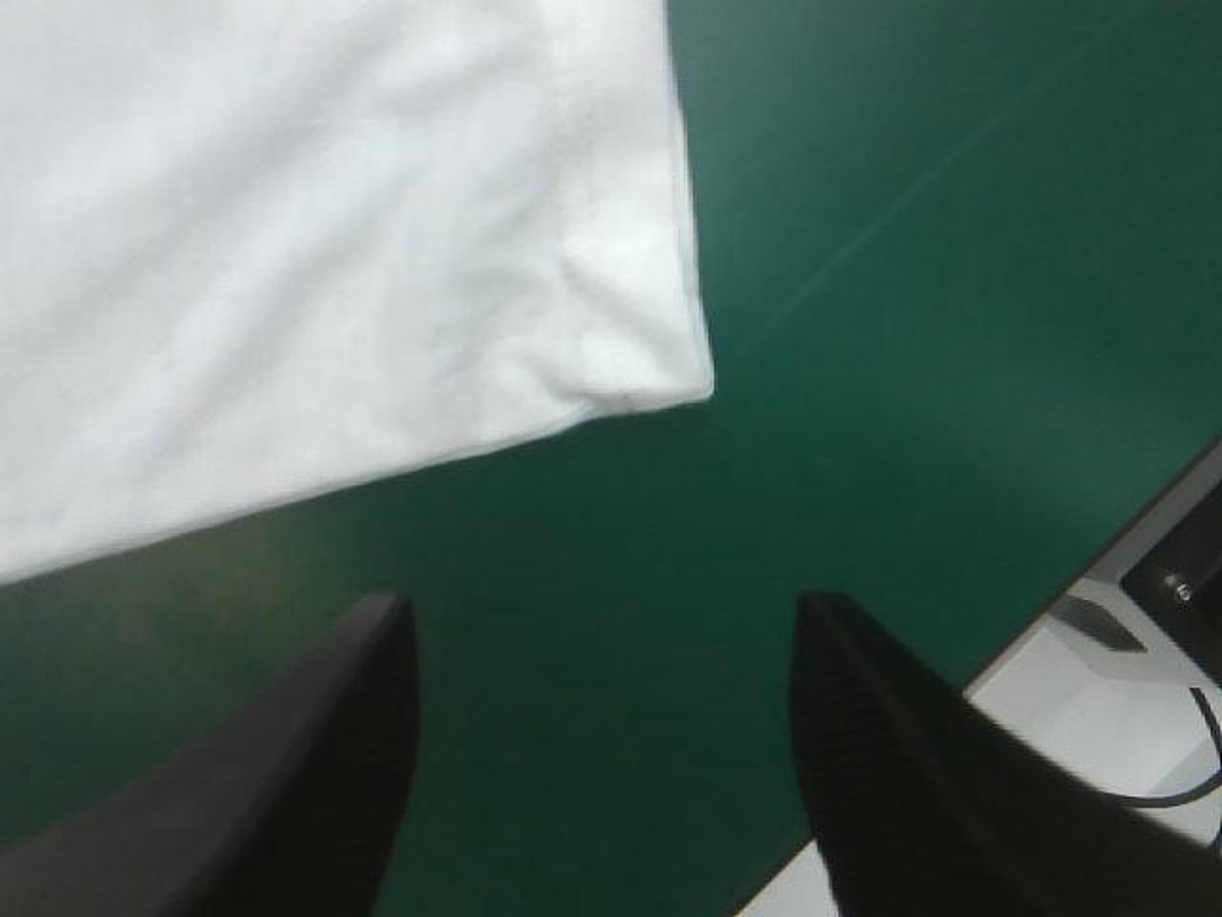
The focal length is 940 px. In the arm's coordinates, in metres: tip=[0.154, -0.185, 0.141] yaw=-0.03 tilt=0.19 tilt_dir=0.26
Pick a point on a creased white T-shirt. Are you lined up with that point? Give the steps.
Creased white T-shirt: at (329, 243)
Going straight down, the gripper lands at: (554, 489)
Error right in the image: about -0.035 m
Error up in the image: about 0.047 m
Image right, in the arm's axes = (cos(yaw), sin(yaw)) = (cos(-0.03), sin(-0.03)) = (1.000, -0.030)
Image up, in the arm's axes = (-sin(yaw), cos(yaw)) = (0.030, 1.000)
Move = error right * image right + error up * image up = -0.035 * (1.000, -0.030) + 0.047 * (0.030, 1.000) = (-0.034, 0.048) m
New position = tip + move = (0.154, -0.185) + (-0.034, 0.048) = (0.120, -0.137) m
Length of the move = sqrt((-0.034)^2 + 0.048^2) = 0.059 m
Lined up (within 0.02 m)? 0.059 >= 0.02, so no
